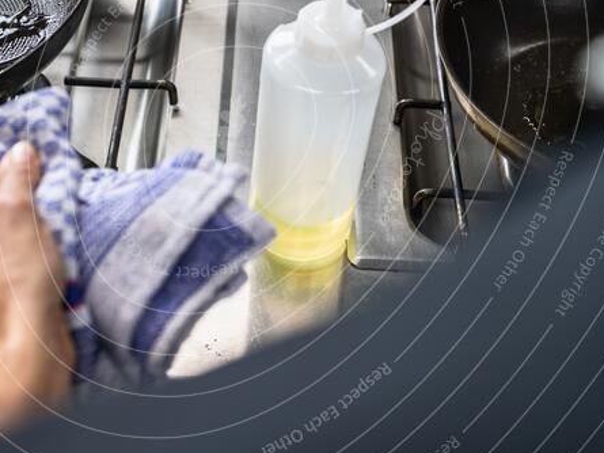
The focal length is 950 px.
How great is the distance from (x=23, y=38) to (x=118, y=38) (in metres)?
0.08

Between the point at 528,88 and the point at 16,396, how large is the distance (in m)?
0.33

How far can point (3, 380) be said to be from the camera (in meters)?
0.43

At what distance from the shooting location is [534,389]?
18.9 inches

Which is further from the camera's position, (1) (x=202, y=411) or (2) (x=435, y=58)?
(2) (x=435, y=58)

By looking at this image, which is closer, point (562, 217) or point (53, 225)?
point (53, 225)

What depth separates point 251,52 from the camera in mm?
580

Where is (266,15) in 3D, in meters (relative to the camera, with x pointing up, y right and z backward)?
(0.14, -0.02, -0.60)

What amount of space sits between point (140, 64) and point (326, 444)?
259 millimetres

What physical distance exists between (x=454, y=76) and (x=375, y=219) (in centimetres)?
9

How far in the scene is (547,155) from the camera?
479mm

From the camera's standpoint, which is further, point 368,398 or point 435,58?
point 435,58

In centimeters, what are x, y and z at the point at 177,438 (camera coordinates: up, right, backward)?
(-10, -6, -46)

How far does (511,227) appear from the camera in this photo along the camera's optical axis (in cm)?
52

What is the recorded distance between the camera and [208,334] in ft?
1.53

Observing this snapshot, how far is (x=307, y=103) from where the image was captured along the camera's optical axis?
1.36 ft

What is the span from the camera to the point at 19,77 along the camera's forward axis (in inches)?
18.8

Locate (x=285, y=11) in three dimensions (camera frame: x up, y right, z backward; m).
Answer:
(0.14, -0.01, -0.60)

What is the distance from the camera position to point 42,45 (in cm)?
47

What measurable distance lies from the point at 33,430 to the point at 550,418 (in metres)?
0.25

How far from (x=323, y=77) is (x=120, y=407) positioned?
0.19m
